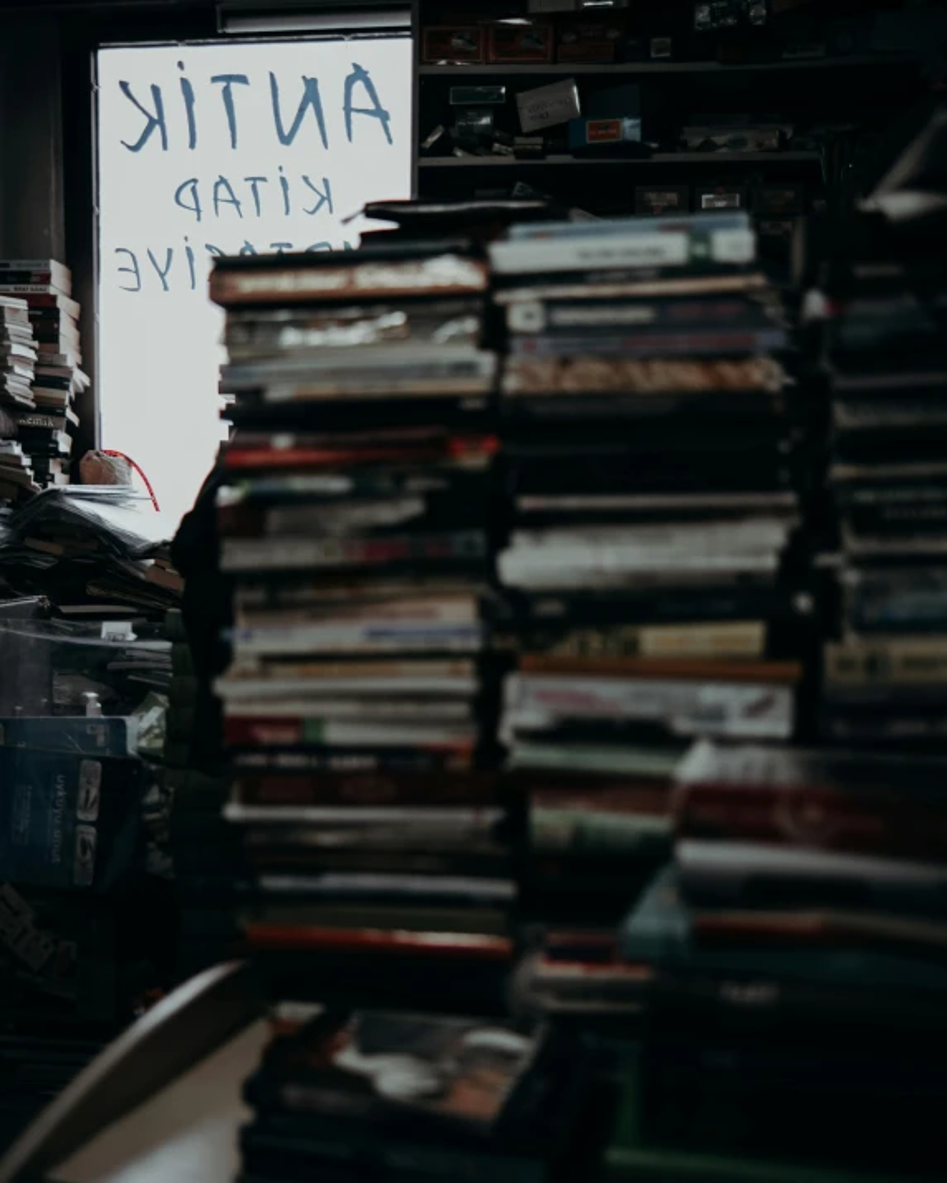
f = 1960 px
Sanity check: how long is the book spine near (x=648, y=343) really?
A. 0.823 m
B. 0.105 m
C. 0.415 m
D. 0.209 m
D. 0.209 m
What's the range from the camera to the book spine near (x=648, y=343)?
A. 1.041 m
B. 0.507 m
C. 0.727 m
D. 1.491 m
D. 1.491 m
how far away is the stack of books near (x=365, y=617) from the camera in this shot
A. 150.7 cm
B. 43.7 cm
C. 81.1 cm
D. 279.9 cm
A. 150.7 cm
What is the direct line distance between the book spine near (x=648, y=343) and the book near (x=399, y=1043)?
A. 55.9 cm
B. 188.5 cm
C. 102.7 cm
A. 55.9 cm
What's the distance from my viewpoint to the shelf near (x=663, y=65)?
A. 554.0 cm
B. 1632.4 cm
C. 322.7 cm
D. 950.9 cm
C. 322.7 cm
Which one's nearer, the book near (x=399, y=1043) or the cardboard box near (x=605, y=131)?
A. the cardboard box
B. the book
B. the book
